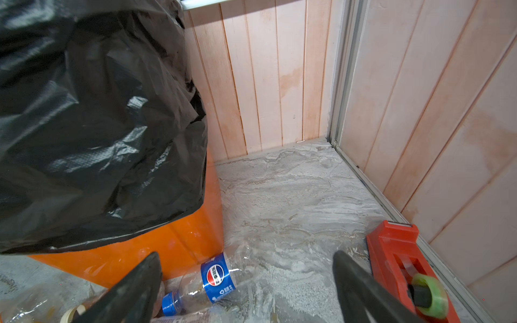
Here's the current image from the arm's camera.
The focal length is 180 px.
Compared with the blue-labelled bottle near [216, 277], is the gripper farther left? No.
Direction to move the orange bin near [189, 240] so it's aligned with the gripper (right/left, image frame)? Right.
